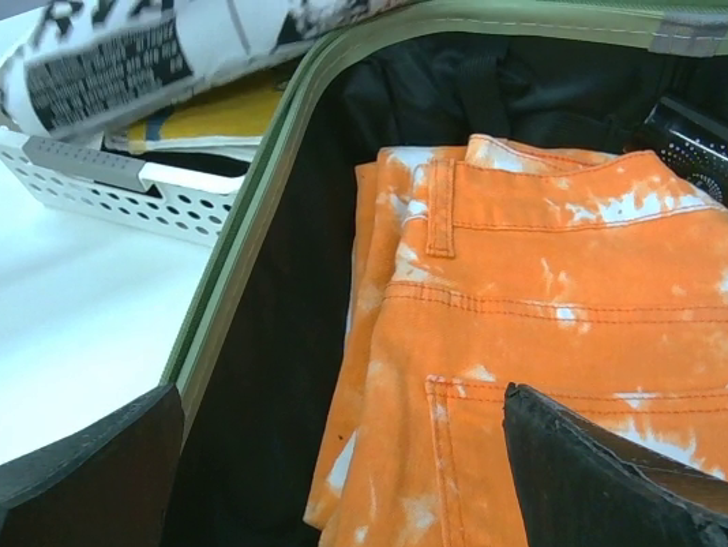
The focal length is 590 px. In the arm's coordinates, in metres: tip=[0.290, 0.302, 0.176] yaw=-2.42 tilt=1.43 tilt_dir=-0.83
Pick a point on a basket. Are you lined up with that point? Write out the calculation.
Basket: at (171, 201)
Spot straight below the gripper: (361, 504)
Error right in the image ≈ -0.107 m
Error up in the image ≈ 0.172 m
Image right, in the arm's axes = (cos(yaw), sin(yaw)) = (cos(-2.42), sin(-2.42)) = (-0.751, -0.661)
Image up, in the arm's axes = (-sin(yaw), cos(yaw)) = (0.661, -0.751)
Move = error right * image right + error up * image up = -0.107 * (-0.751, -0.661) + 0.172 * (0.661, -0.751) = (0.194, -0.058) m
Goal = tip + move = (0.290, 0.302) + (0.194, -0.058) = (0.484, 0.244) m
Length of the move = sqrt(0.194^2 + (-0.058)^2) = 0.202 m
Lined up (within 0.02 m)? 0.202 >= 0.02, so no
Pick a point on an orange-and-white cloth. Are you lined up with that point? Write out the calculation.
Orange-and-white cloth: at (560, 273)
Spot straight below the gripper: (361, 504)
Error right in the image ≈ 0.100 m
Error up in the image ≈ 0.113 m
Image right, in the arm's axes = (cos(yaw), sin(yaw)) = (cos(-2.42), sin(-2.42)) = (-0.751, -0.661)
Image up, in the arm's axes = (-sin(yaw), cos(yaw)) = (0.661, -0.751)
Move = error right * image right + error up * image up = 0.100 * (-0.751, -0.661) + 0.113 * (0.661, -0.751) = (0.000, -0.151) m
Goal = tip + move = (0.290, 0.302) + (0.000, -0.151) = (0.290, 0.151) m
Length of the move = sqrt(0.000^2 + (-0.151)^2) = 0.151 m
Lined up (within 0.02 m)? 0.151 >= 0.02, so no
